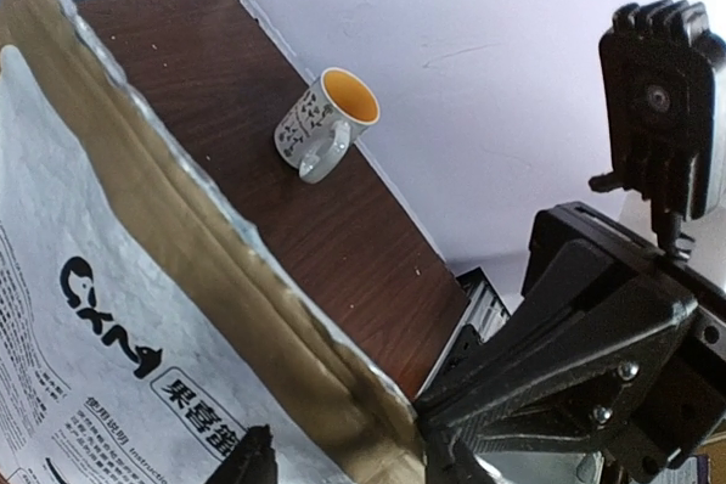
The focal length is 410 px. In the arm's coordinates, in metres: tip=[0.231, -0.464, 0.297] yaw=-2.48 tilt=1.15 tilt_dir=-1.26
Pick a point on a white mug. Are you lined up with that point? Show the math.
White mug: at (321, 130)
Spot straight below the gripper: (322, 450)
Error right in the picture ≈ 0.097 m
Error up in the picture ≈ 0.357 m
Picture right, in the arm's axes = (cos(yaw), sin(yaw)) = (cos(-2.48), sin(-2.48)) = (-0.789, -0.614)
Picture up, in the arm's axes = (-sin(yaw), cos(yaw)) = (0.614, -0.789)
Move = error right · picture right + error up · picture up = 0.097 · (-0.789, -0.614) + 0.357 · (0.614, -0.789) = (0.143, -0.341) m
Goal = tip + move = (0.231, -0.464) + (0.143, -0.341) = (0.374, -0.805) m
Length of the move = √(0.143² + (-0.341)²) = 0.370 m
Lined up (within 0.02 m)? 0.370 ≥ 0.02, so no
